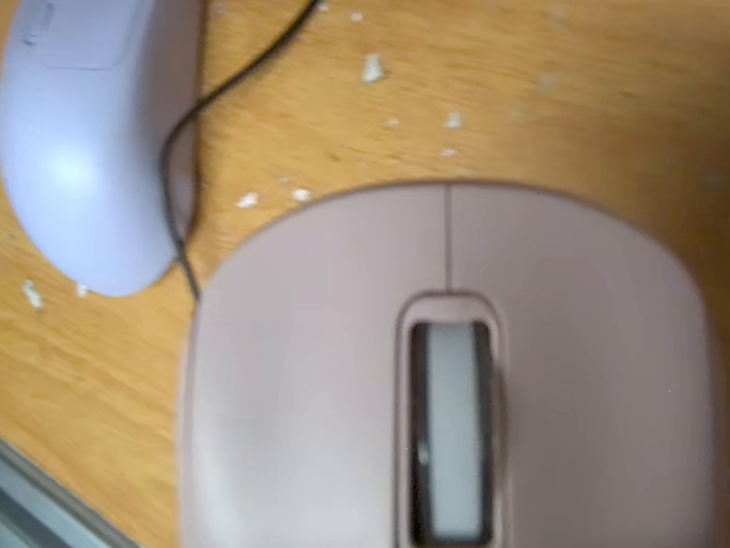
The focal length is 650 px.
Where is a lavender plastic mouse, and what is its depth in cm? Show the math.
Position in the image: (99, 81)
Edge pixels: (0, 84), (185, 110)
Span in pixels = √((185 − 0)² + (110 − 84)²) = 187 px
True span ≈ 5.1 cm
Distance = focal length × true span / span in pixels = 650 × 5.1 / 187 = 17.7 cm
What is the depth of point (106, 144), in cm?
17.9
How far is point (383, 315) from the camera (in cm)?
6.5
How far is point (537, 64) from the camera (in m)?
0.158
